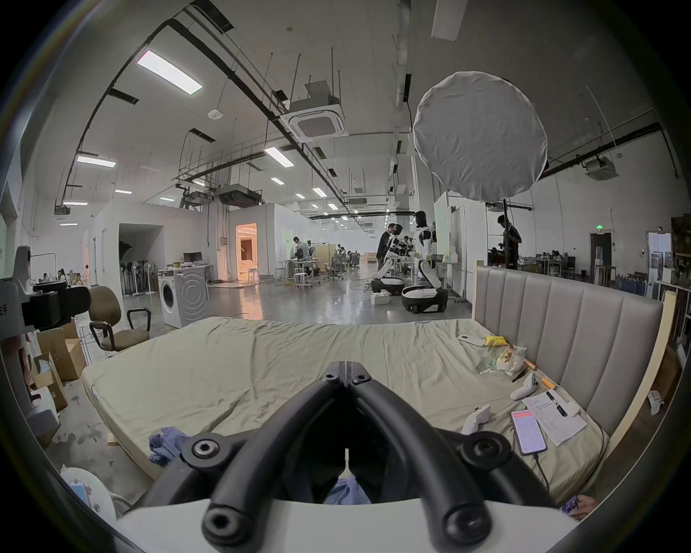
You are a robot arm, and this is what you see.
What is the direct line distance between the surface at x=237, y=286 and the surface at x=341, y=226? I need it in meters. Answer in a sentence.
The actual distance between the surface at x=237, y=286 and the surface at x=341, y=226 is close to 4.28 metres.
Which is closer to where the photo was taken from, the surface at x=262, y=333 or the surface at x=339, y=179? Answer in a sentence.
From the camera's viewpoint, the closer of the surface at x=262, y=333 and the surface at x=339, y=179 is the surface at x=262, y=333.
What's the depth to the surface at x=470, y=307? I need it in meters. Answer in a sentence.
Relative to the camera, the surface at x=470, y=307 sits at a depth of 2.93 metres.
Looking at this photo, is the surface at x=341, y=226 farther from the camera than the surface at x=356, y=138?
Yep.
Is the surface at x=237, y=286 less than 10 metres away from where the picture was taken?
Yep.
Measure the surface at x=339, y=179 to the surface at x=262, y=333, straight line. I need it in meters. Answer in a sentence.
In the real scene, the surface at x=339, y=179 and the surface at x=262, y=333 are separated by 8.10 metres, point to point.
